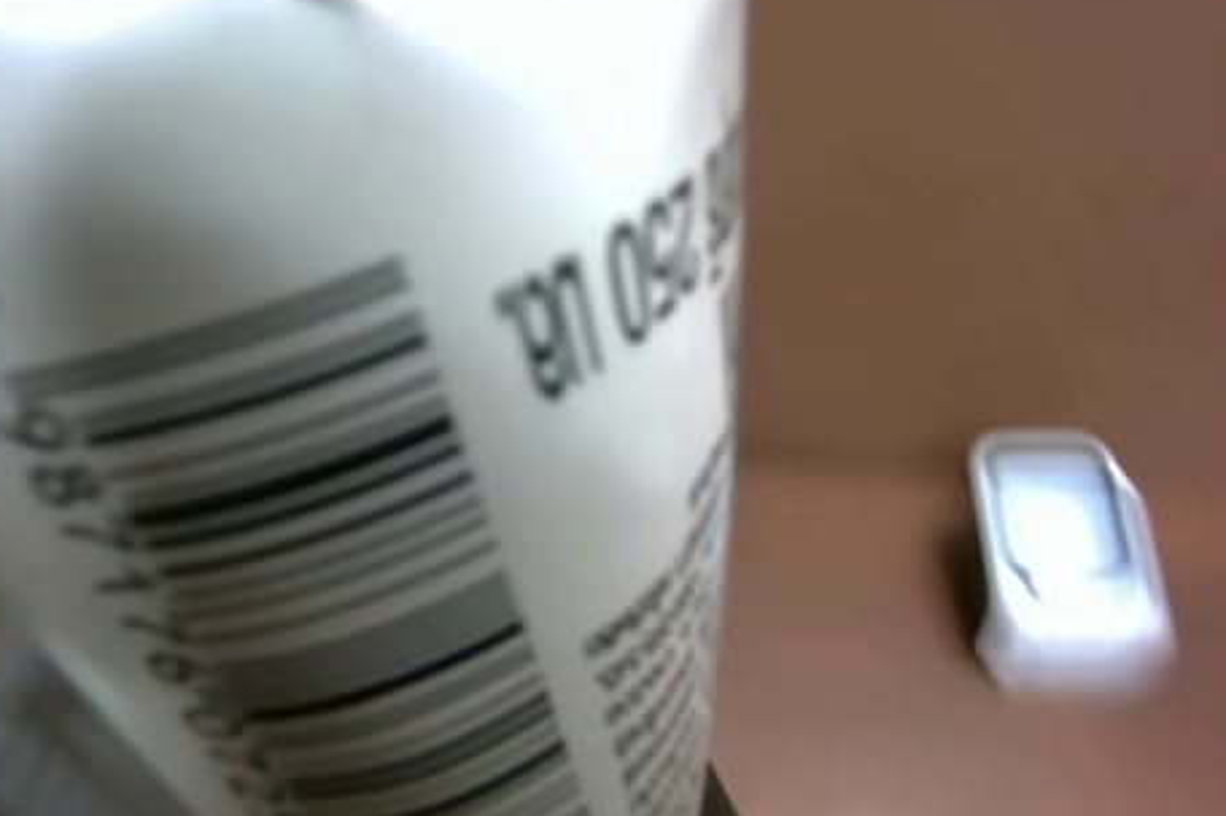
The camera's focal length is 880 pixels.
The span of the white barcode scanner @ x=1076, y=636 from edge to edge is 4 inches.
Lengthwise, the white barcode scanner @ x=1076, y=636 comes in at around 6 inches.
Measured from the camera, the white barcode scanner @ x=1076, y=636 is 20 inches away.
